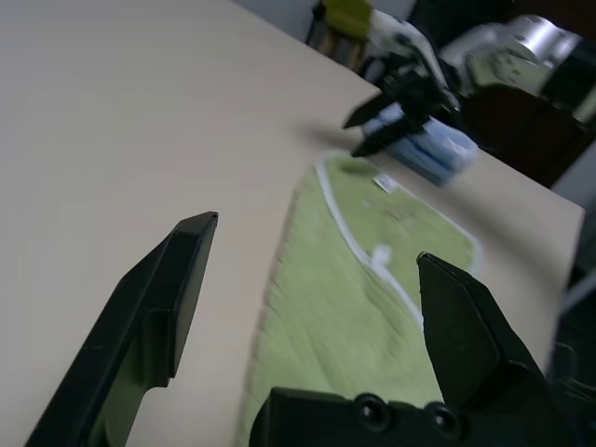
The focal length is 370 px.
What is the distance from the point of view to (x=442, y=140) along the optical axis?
51.5 cm

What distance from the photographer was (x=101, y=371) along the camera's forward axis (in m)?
0.062

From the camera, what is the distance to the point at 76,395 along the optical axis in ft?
0.191

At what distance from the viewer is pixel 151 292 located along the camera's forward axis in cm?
8.0

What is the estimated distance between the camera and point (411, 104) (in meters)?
0.445

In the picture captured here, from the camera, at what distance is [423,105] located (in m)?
0.441
